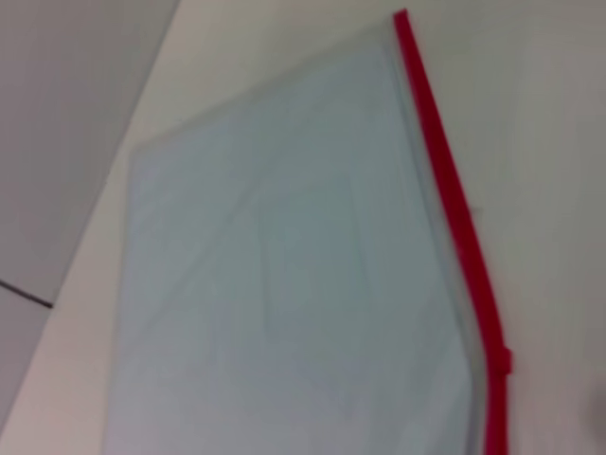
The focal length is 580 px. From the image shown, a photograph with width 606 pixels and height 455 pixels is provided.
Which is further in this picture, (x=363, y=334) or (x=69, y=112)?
(x=69, y=112)

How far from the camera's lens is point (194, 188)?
1.424ft

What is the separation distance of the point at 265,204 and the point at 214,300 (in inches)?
2.85

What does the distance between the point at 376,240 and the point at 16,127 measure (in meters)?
0.29

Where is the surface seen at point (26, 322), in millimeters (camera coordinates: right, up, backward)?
(-205, -71, -442)

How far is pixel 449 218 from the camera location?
0.31m

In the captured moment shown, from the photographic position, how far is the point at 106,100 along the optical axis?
507mm

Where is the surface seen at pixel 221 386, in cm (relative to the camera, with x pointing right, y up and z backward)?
(-4.4, -9.0, -33.4)

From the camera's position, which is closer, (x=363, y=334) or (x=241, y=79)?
(x=363, y=334)

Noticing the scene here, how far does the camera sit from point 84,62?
48.8 centimetres

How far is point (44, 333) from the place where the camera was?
44.4 centimetres

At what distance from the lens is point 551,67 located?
32.6cm

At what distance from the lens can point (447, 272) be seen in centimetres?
29.6

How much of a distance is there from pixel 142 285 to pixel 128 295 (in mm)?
13

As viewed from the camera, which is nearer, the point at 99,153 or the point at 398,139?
the point at 398,139

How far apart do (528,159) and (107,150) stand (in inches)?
13.89

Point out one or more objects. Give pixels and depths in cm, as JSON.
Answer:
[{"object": "bag", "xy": [285, 285], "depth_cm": 34.4}, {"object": "slider", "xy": [502, 360], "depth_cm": 26.2}, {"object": "zipper", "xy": [454, 209], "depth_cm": 31.1}]

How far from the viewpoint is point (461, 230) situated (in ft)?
0.99
